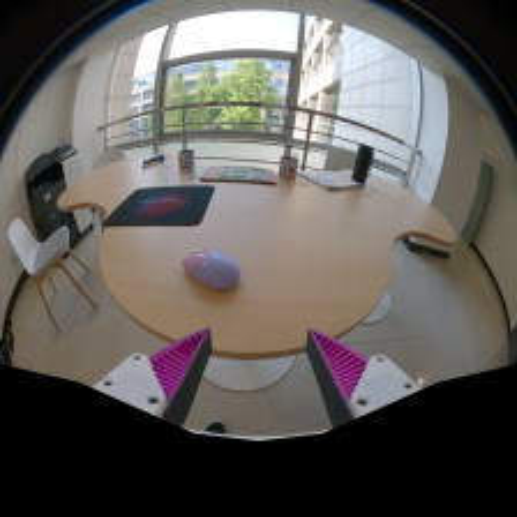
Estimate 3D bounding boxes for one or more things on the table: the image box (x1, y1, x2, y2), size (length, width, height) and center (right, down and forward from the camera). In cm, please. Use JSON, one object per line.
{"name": "purple computer mouse", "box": [182, 247, 240, 289], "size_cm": [9.3, 4.8, 3.4], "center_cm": [-7.7, 1.8, 31.3]}

